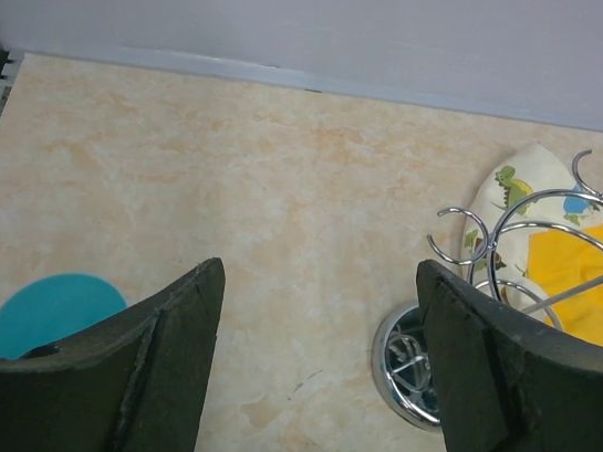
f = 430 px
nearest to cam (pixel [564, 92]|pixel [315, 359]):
Pixel [315, 359].
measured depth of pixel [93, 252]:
19.1 in.
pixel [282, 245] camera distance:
21.1 in.
